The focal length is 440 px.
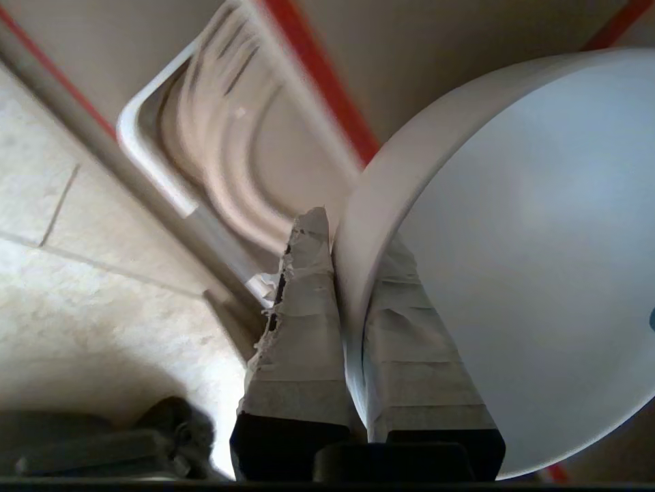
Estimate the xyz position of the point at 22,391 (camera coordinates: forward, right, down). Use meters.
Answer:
(0.565, -0.407, 0.194)

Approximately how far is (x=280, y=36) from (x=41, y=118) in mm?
494

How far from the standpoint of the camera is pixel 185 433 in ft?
1.76

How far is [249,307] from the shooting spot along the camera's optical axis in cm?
56.2

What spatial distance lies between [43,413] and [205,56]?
0.57 m

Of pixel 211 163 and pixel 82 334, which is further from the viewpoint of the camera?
pixel 82 334

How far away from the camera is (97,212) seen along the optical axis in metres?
0.55

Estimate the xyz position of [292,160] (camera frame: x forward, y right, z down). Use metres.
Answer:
(0.235, -0.019, -0.045)

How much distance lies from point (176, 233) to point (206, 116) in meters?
0.31

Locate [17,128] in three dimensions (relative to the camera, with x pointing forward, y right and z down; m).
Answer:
(0.484, -0.352, -0.133)

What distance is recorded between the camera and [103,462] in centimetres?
42.4

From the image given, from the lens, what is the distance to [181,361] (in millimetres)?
671

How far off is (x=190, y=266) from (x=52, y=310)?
185 mm

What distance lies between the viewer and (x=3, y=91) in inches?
18.40

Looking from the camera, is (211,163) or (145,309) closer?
(211,163)

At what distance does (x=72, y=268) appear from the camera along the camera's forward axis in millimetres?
557

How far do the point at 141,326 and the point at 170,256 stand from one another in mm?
113

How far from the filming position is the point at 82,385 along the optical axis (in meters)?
0.61

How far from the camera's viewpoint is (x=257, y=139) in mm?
225

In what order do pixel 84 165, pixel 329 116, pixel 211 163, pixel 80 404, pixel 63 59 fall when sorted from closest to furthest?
pixel 329 116 → pixel 211 163 → pixel 63 59 → pixel 84 165 → pixel 80 404

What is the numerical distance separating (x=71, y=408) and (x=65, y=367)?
0.07 m

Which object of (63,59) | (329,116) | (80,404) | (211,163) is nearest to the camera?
(329,116)
